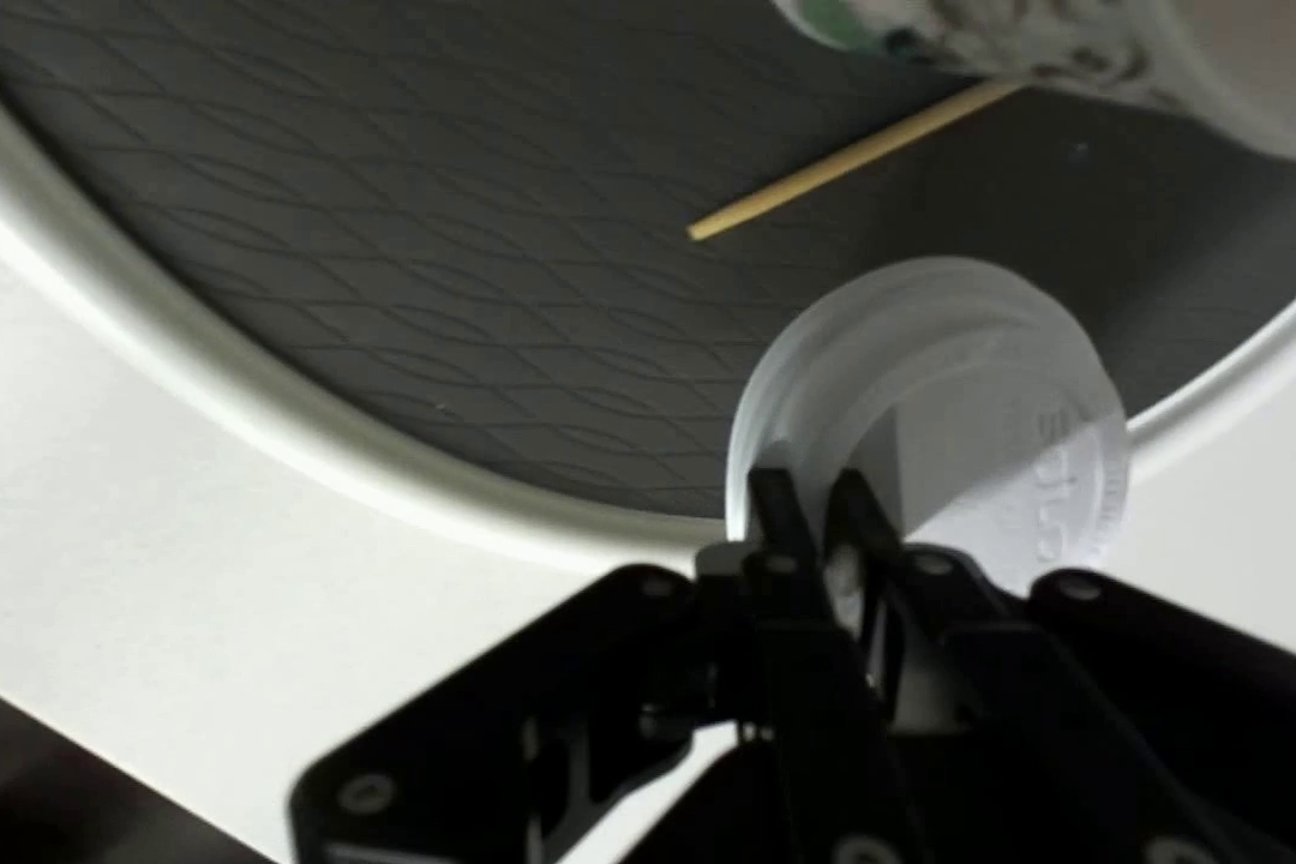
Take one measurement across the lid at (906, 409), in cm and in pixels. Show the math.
Real span ≈ 7.5 cm
Endpoints: (749, 380), (1128, 452)
Span in pixels = √((1128 − 749)² + (452 − 380)²) = 386 px
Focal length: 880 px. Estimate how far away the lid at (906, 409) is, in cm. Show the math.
Depth = focal length × real span ÷ span in pixels = 880 × 7.5 ÷ 386 = 17.1 cm
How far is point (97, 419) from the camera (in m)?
0.200
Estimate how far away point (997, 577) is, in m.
0.176
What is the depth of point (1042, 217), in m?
0.227
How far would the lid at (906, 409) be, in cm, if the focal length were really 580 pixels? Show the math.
Depth = focal length × real span ÷ span in pixels = 580 × 7.5 ÷ 386 = 11.3 cm
